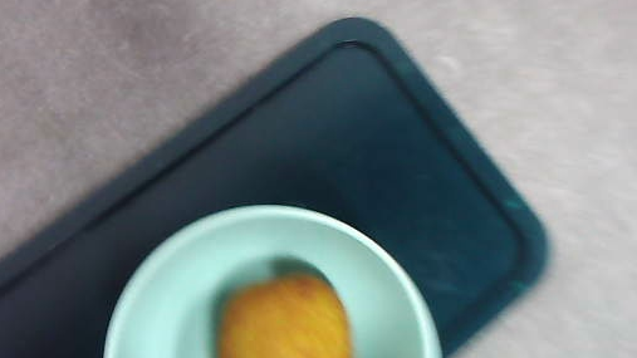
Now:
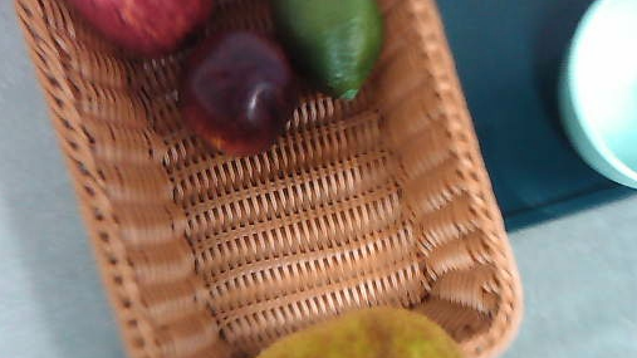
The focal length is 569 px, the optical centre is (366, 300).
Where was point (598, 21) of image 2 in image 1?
[155, 300]
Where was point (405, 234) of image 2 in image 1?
out of view
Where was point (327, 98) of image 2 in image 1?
out of view
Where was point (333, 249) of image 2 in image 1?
out of view
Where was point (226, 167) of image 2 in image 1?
out of view
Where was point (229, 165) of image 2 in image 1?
out of view
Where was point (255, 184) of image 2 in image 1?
out of view
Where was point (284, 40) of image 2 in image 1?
out of view
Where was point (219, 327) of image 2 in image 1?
out of view
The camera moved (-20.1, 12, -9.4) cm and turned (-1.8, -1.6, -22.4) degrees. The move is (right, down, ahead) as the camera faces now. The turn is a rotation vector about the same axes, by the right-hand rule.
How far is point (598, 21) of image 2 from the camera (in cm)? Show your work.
Same point in image 1: (155, 300)
Lens distortion: small
Without the rotation = (155, 300) rotated by (1.8, 1.6, 22.4) degrees = (191, 206)
Disparity in x = 191 - 598 = -407 px
Pixels from centre = 191 - 366 = -175 px
Depth = (focal length · move right - pixels from centre · move ahead) / disparity = (569 · (-20.1) - (-175) · (-9.4)) / (-407) = (-11436.9 - 1645) / (-407) = -13081.9 / (-407) = 32.1 cm
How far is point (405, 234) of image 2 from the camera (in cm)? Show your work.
Same point in image 1: out of view, so can't triangulate
Depth ≈ 34.2 cm
